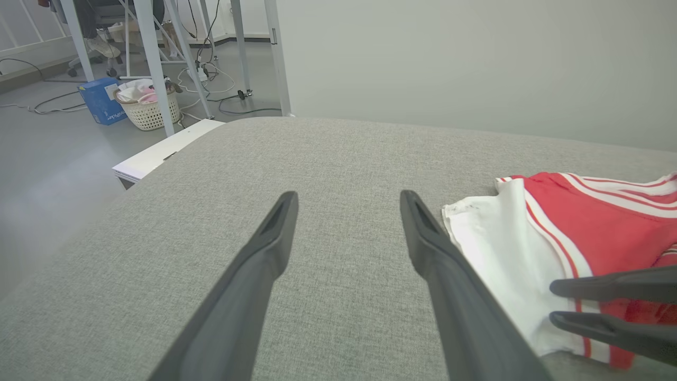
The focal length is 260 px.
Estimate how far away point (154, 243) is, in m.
0.23
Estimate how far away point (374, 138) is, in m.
0.36
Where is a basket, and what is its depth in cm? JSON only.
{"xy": [144, 115], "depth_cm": 113.9}
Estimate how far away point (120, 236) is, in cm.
23.8
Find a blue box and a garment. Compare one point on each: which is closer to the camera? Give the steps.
Blue box: at (97, 90), depth ~ 117.4 cm
Garment: at (567, 225), depth ~ 20.3 cm
Compare the depths: 20.3 < 117.4
Closer to the camera: garment
